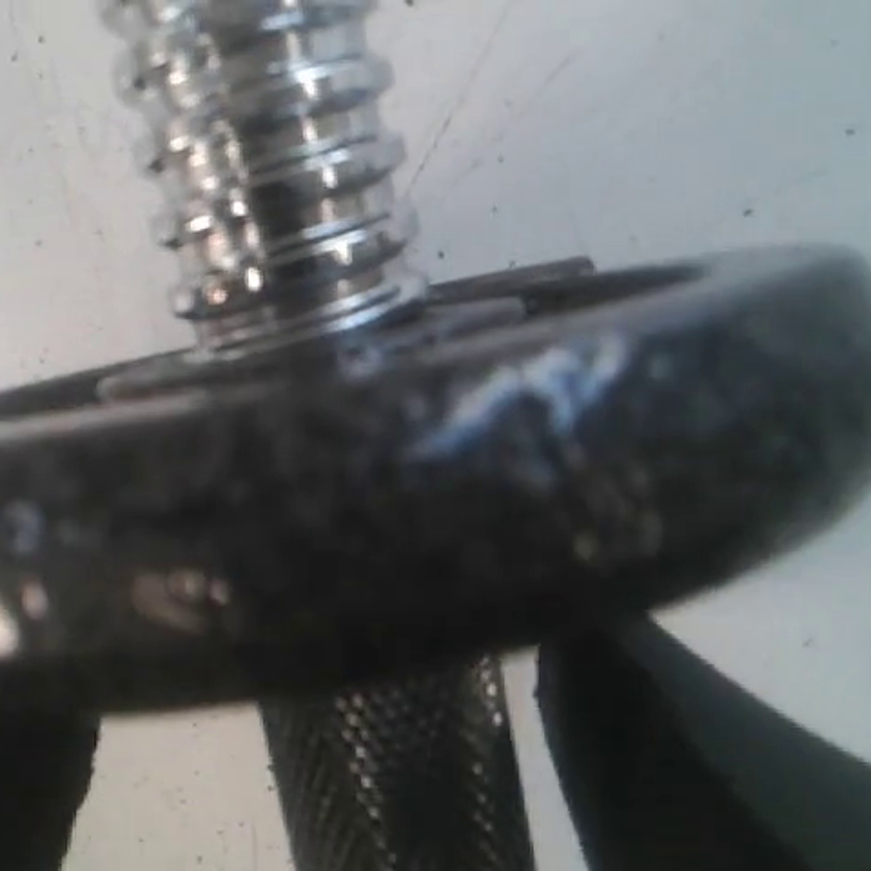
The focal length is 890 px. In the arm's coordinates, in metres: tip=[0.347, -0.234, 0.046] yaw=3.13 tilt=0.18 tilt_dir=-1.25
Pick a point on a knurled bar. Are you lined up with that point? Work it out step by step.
Knurled bar: pixel (398, 772)
Spot straight below the gripper: (317, 633)
Gap right in the image ~ 0.009 m
Gap up in the image ~ 0.002 m
Image right, in the arm's axes = (cos(yaw), sin(yaw)) = (cos(3.13), sin(3.13)) = (-1.000, 0.012)
Image up, in the arm's axes = (-sin(yaw), cos(yaw)) = (-0.012, -1.000)
Move = gap right * image right + gap up * image up = 0.009 * (-1.000, 0.012) + 0.002 * (-0.012, -1.000) = (-0.009, -0.002) m
Target = tip + move = (0.347, -0.234) + (-0.009, -0.002) = (0.338, -0.236) m
Length of the move = sqrt((-0.009)**2 + (-0.002)**2) = 0.009 m
Lined up (within 0.02 m)? 0.009 < 0.02, so yes
